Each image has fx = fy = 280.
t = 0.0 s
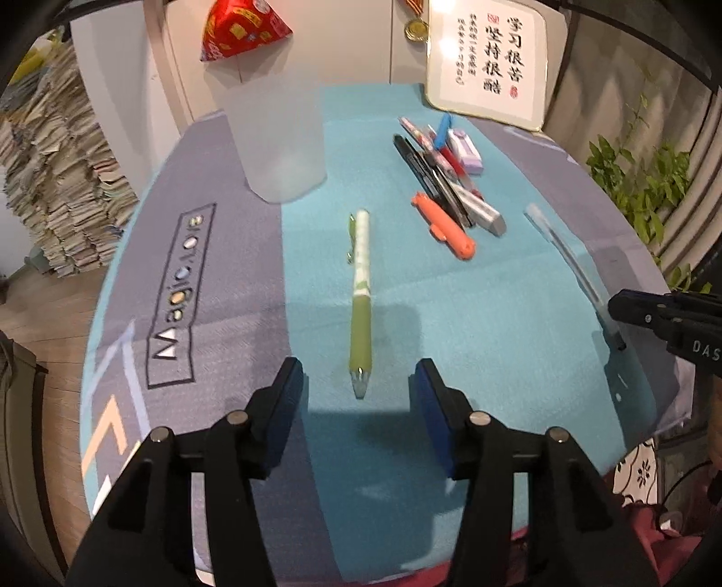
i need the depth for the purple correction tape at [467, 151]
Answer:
0.235 m.
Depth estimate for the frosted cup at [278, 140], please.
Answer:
0.165 m.
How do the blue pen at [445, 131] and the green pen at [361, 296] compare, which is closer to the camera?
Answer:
The green pen.
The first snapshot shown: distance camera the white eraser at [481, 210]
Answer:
0.193 m.
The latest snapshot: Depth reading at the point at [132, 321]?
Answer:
0.151 m.
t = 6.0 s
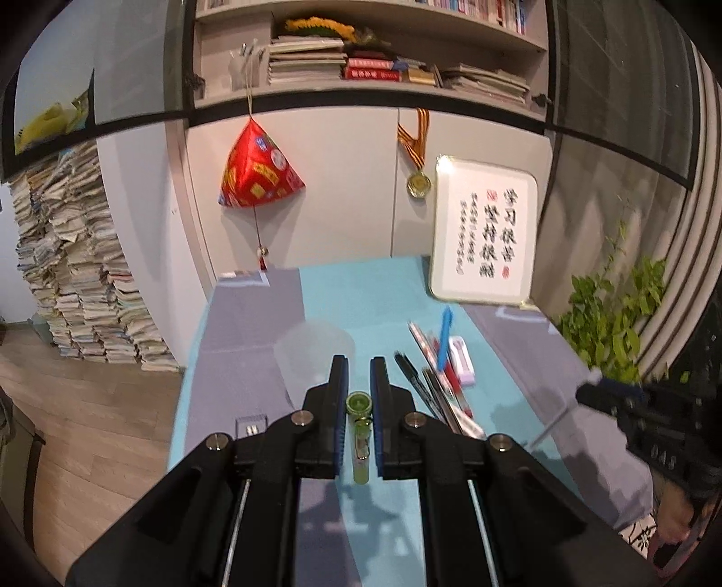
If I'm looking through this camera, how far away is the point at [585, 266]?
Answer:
0.684 m.
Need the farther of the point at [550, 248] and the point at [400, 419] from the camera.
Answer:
The point at [550, 248].
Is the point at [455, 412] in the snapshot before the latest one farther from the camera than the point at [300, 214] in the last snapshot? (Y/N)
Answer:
N.
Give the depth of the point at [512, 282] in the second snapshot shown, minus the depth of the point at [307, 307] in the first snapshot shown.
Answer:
0.274 m.
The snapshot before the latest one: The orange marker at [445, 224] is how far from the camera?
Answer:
0.183 m.
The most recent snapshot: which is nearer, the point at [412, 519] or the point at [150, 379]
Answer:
The point at [412, 519].
